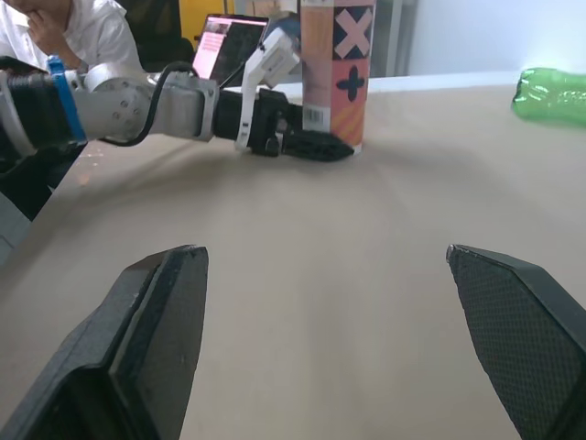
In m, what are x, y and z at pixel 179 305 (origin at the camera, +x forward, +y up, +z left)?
(0.073, -0.017, 0.023)

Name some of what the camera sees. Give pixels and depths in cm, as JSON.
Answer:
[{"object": "laptop", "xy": [225, 41], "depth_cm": 89.2}, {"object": "seated person", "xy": [65, 27], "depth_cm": 94.8}]

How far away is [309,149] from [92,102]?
0.20 m

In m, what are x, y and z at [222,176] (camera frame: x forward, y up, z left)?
(0.340, 0.043, 0.069)

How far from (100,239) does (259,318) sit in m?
0.15

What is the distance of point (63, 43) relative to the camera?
95.1cm

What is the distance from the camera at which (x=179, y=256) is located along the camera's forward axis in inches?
3.14

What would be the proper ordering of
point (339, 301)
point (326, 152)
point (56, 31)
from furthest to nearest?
point (56, 31)
point (326, 152)
point (339, 301)

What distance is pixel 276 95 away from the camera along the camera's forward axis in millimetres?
367

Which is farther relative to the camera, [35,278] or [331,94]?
[331,94]

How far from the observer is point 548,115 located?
451 millimetres

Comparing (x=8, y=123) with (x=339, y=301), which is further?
(x=8, y=123)

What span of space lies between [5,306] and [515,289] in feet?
0.84

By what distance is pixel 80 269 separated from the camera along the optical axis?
235 millimetres

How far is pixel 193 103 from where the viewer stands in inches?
13.57

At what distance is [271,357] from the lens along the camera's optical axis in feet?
0.57

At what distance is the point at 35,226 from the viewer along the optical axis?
0.28m

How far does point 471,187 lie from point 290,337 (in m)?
0.23
